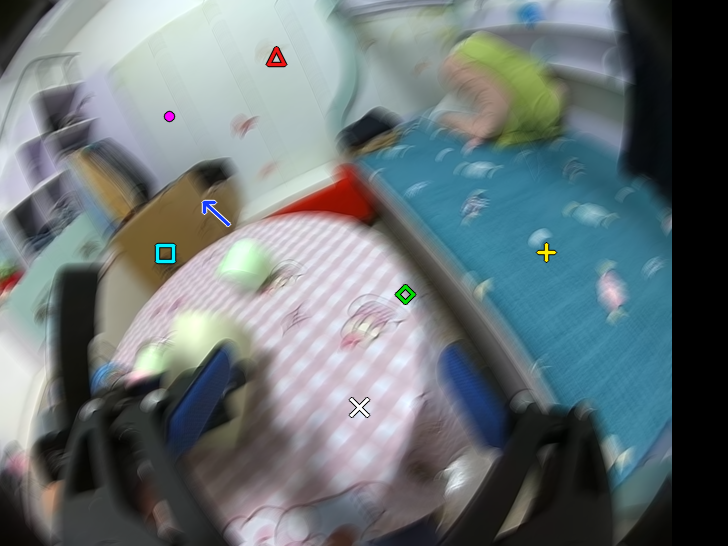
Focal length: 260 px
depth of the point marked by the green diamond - 231 millimetres.
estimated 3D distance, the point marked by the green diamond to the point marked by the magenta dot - 1784 millimetres.
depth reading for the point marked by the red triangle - 1120 millimetres.
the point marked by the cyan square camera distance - 995 millimetres.
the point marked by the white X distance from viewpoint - 172 millimetres.
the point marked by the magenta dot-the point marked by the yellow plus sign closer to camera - The point marked by the yellow plus sign.
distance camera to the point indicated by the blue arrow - 1137 millimetres.
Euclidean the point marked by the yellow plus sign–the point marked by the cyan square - 1392 millimetres.
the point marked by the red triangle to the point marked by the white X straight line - 1734 millimetres.
